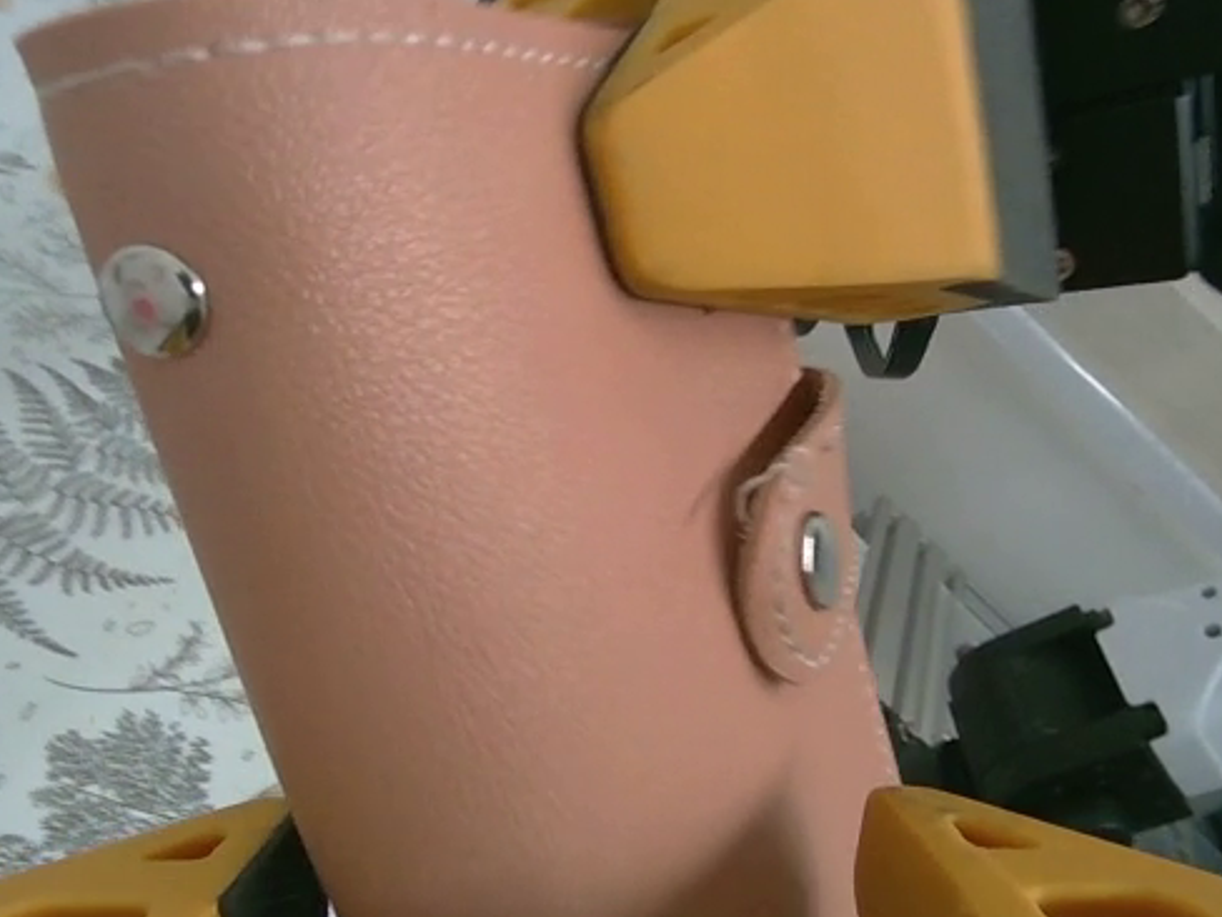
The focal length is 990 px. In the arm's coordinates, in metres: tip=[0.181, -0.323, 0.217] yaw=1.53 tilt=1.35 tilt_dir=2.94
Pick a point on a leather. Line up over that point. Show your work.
Leather: at (459, 467)
Where the gripper would land: (588, 841)
Offset right in the picture ≈ -0.033 m
Offset up in the picture ≈ 0.002 m
Picture right, in the arm's axes = (cos(yaw), sin(yaw)) = (cos(1.53), sin(1.53)) = (0.041, 0.999)
Picture up, in the arm's axes = (-sin(yaw), cos(yaw)) = (-0.999, 0.041)
Move = offset right * picture right + offset up * picture up = -0.033 * (0.041, 0.999) + 0.002 * (-0.999, 0.041) = (-0.003, -0.033) m
Target = tip + move = (0.181, -0.323) + (-0.003, -0.033) = (0.178, -0.356) m
Distance to move = sqrt((-0.003)^2 + (-0.033)^2) = 0.033 m
Lined up already (within 0.02 m)? 0.033 >= 0.02, so no
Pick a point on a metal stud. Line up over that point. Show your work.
Metal stud: at (154, 296)
Where the gripper would land: (588, 841)
Offset right in the picture ≈ -0.054 m
Offset up in the picture ≈ 0.003 m
Picture right, in the arm's axes = (cos(yaw), sin(yaw)) = (cos(1.53), sin(1.53)) = (0.041, 0.999)
Picture up, in the arm's axes = (-sin(yaw), cos(yaw)) = (-0.999, 0.041)
Move = offset right * picture right + offset up * picture up = -0.054 * (0.041, 0.999) + 0.003 * (-0.999, 0.041) = (-0.005, -0.054) m
Target = tip + move = (0.181, -0.323) + (-0.005, -0.054) = (0.176, -0.377) m
Distance to move = sqrt((-0.005)^2 + (-0.054)^2) = 0.054 m
Lined up already (within 0.02 m)? 0.054 >= 0.02, so no
